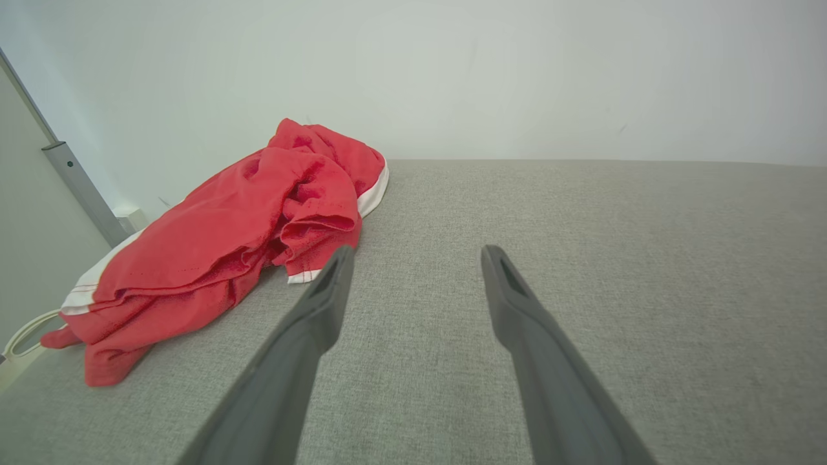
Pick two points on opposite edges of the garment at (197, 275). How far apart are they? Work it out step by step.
Actual size ≈ 30.0 cm
Edge pixels: (84, 362), (368, 146)
Size in pixels = √((368 − 84)² + (362 − 146)²) = 357 px
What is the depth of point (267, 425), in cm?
5.7
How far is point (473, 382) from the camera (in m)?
0.181
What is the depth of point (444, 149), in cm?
62.1
